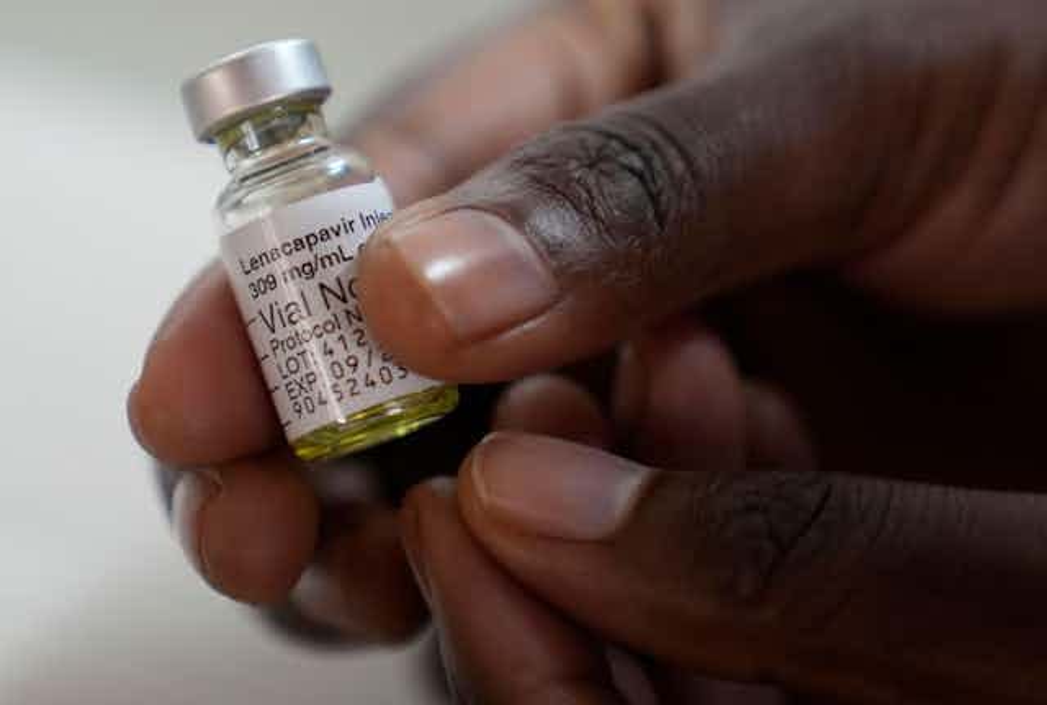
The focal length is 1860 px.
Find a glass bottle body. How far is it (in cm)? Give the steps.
Location: (292, 179)
Endpoints: (262, 113), (377, 444)
Span in pixels = √((377 - 262)² + (444 - 113)²) = 350 px
Real span ≈ 3.2 cm
Depth = focal length · real span / span in pixels = 1860 · 3.2 / 350 = 17.0 cm
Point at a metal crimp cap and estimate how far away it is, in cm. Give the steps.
Location: (252, 84)
Endpoints: (185, 110), (319, 58)
Span in pixels = √((319 - 185)² + (110 - 58)²) = 144 px
Real span ≈ 1.3 cm
Depth = focal length · real span / span in pixels = 1860 · 1.3 / 144 = 16.8 cm
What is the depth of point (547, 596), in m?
0.165
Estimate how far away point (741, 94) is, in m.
0.185
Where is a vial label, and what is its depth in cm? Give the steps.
Location: (316, 306)
Endpoints: (300, 202), (332, 421)
Span in pixels = √((332 - 300)² + (421 - 202)²) = 221 px
Real span ≈ 1.9 cm
Depth = focal length · real span / span in pixels = 1860 · 1.9 / 221 = 16.0 cm
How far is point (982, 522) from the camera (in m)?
0.153
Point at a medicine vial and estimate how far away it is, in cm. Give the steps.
Location: (303, 252)
Endpoints: (247, 49), (362, 449)
Span in pixels = √((362 - 247)² + (449 - 49)²) = 416 px
Real span ≈ 3.7 cm
Depth = focal length · real span / span in pixels = 1860 · 3.7 / 416 = 16.5 cm
